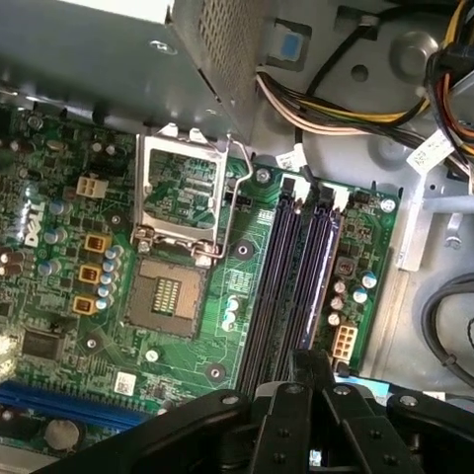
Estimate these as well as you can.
How wide should I open the fingers to get around the empty processor socket? -> 4.1cm.
How far into the scene is the empty processor socket, counting from the camera? -> 22.5cm.
